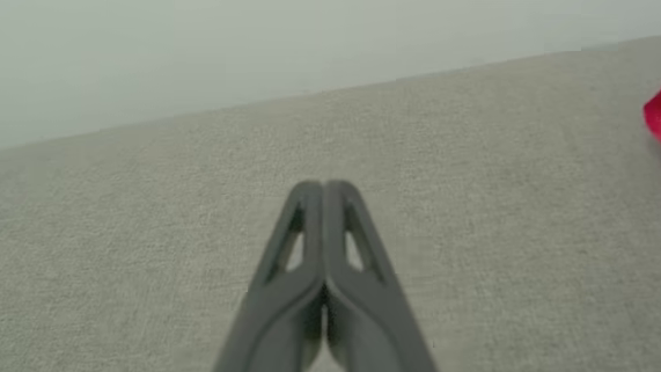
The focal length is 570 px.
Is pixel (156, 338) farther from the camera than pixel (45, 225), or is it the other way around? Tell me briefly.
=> Given pixel (156, 338) and pixel (45, 225), the farther one from the lens is pixel (45, 225).
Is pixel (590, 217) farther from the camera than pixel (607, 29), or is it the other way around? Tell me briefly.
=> Given pixel (590, 217) and pixel (607, 29), the farther one from the lens is pixel (607, 29).
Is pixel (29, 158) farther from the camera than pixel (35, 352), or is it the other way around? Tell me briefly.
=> Given pixel (29, 158) and pixel (35, 352), the farther one from the lens is pixel (29, 158).
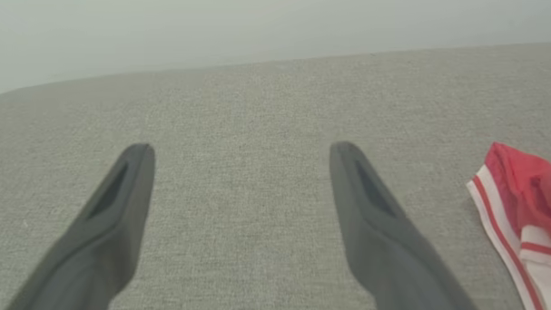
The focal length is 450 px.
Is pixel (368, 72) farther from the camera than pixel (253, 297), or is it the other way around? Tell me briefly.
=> Given pixel (368, 72) and pixel (253, 297), the farther one from the lens is pixel (368, 72).
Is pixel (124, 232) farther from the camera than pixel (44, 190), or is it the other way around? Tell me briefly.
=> Given pixel (124, 232) and pixel (44, 190), the farther one from the lens is pixel (44, 190).
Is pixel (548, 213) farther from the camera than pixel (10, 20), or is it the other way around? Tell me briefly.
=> Given pixel (548, 213) and pixel (10, 20), the farther one from the lens is pixel (10, 20).
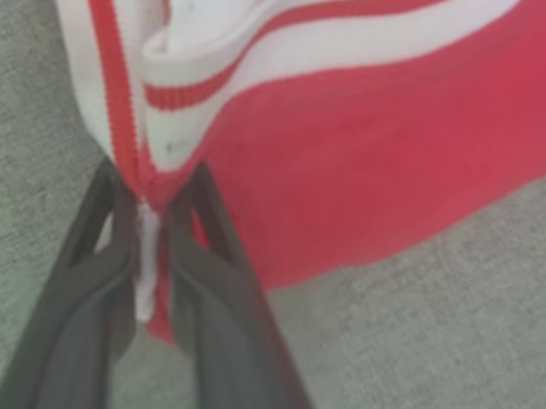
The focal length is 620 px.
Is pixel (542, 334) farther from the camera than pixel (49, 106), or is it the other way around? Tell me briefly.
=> Given pixel (542, 334) and pixel (49, 106), the farther one from the lens is pixel (542, 334).
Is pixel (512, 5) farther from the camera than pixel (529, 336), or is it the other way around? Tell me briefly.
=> Given pixel (512, 5) and pixel (529, 336), the farther one from the lens is pixel (529, 336).
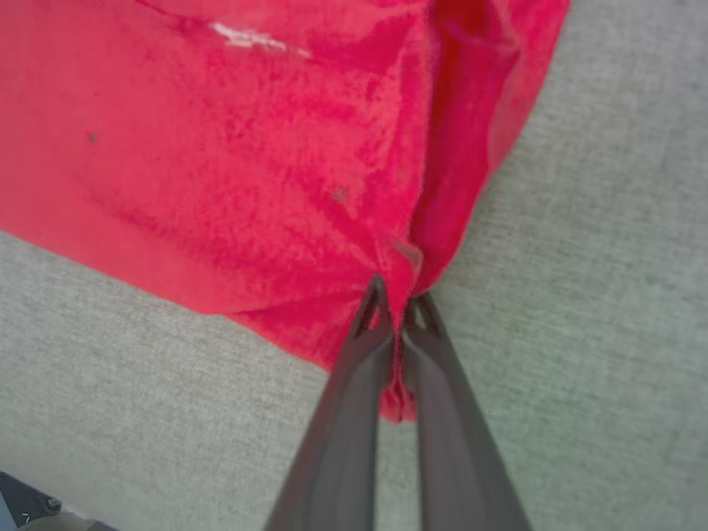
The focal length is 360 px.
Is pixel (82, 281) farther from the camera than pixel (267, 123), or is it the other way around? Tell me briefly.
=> Given pixel (82, 281) and pixel (267, 123), the farther one from the lens is pixel (82, 281).
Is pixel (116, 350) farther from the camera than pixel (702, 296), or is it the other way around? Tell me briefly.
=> Given pixel (116, 350) and pixel (702, 296), the farther one from the lens is pixel (116, 350).
